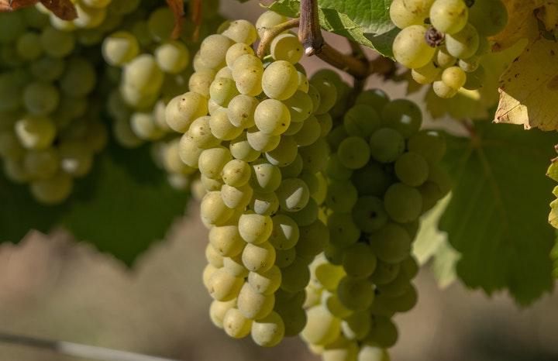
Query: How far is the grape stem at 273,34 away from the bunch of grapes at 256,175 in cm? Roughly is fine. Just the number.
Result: 6
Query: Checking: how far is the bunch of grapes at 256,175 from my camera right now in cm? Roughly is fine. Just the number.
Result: 44
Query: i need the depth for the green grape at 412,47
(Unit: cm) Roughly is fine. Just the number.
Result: 40
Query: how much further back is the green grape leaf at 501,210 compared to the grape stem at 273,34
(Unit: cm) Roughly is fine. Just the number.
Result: 17
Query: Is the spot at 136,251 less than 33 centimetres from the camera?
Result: No
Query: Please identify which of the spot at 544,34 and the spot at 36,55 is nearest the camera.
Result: spot at 544,34
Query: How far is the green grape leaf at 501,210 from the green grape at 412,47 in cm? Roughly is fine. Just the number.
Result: 23
